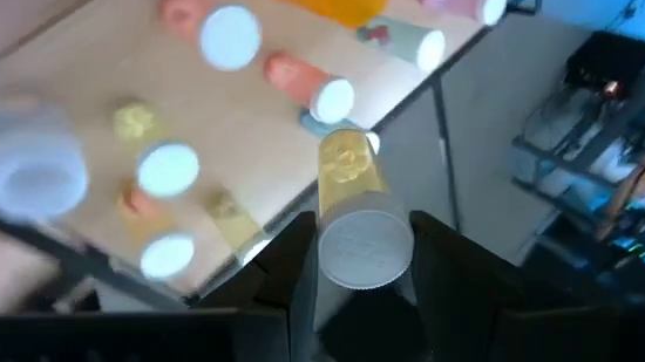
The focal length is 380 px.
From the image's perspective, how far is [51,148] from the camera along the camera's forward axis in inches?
5.75

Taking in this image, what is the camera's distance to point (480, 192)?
3.19 meters

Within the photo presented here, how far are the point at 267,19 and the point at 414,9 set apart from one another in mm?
134

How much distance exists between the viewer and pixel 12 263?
0.727 ft

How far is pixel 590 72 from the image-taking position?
3.03 metres

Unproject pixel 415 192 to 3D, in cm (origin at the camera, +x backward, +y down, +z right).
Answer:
(-251.2, 7.7, 61.8)

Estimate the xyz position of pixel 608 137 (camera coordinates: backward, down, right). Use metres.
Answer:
(-3.082, -0.363, 2.397)

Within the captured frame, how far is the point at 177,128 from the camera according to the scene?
23.0 centimetres

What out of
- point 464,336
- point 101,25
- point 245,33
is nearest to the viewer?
point 464,336

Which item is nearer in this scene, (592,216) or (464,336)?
(464,336)

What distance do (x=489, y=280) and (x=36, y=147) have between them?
15.9cm

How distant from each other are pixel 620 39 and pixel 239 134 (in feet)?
12.84

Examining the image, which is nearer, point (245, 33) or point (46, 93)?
point (245, 33)

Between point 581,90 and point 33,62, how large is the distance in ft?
13.44

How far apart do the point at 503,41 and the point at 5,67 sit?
102.02 inches

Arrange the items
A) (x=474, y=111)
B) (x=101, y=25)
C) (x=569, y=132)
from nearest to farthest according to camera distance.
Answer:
(x=101, y=25) → (x=474, y=111) → (x=569, y=132)

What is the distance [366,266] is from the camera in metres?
0.10

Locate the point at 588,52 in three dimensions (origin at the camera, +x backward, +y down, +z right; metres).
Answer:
(-3.082, -1.087, 2.242)

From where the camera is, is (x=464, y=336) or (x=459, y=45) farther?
(x=459, y=45)

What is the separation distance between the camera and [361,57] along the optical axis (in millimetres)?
292

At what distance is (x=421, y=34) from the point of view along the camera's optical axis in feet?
0.77

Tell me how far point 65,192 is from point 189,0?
111 mm

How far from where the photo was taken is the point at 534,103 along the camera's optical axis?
3.01 meters
